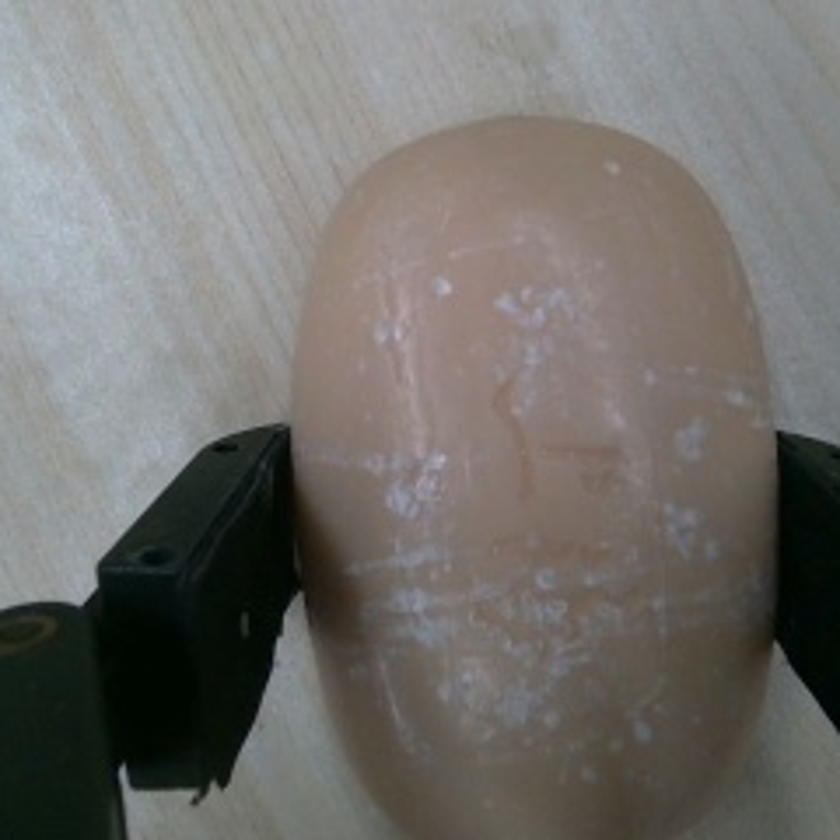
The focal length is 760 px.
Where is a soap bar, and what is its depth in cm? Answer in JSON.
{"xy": [537, 463], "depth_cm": 7.1}
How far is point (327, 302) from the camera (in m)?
0.08
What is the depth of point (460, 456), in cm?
7.2
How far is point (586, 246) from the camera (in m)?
0.07
